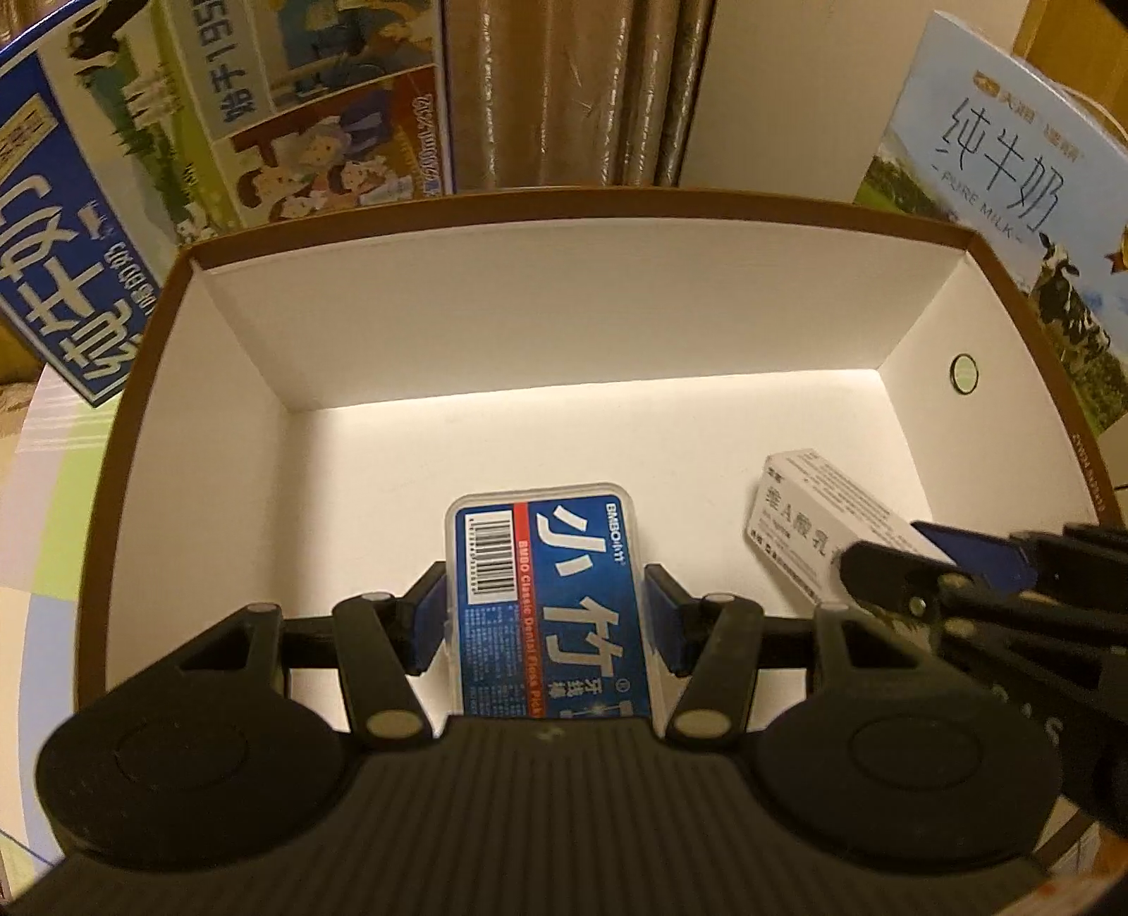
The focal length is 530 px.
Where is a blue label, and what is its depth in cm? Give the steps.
Pixel: (550, 631)
Endpoints: (458, 617), (638, 604)
Size in the image = sqrt((638 - 458)**2 + (617 - 604)**2) = 180 px
Actual size ~ 4.6 cm
Depth = focal length * actual size / size in the image = 530 * 4.6 / 180 = 13.5 cm
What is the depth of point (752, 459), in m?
0.24
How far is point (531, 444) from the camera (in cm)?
24.3
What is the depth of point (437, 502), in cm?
22.9
